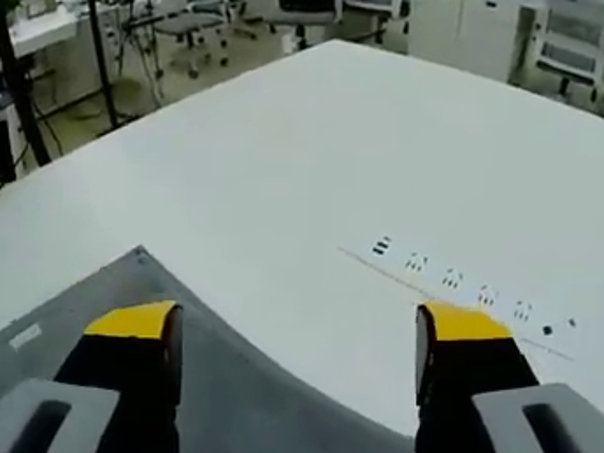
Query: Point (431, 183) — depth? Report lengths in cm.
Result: About 48 cm from the camera.
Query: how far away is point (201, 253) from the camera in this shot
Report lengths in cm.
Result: I'd estimate 40 cm.
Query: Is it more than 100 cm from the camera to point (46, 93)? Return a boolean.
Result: True
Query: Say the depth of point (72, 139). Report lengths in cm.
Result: Estimated at 207 cm.
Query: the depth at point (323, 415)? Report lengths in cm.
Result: It's roughly 27 cm from the lens.
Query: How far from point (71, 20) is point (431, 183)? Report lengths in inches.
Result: That's roughly 79 in.
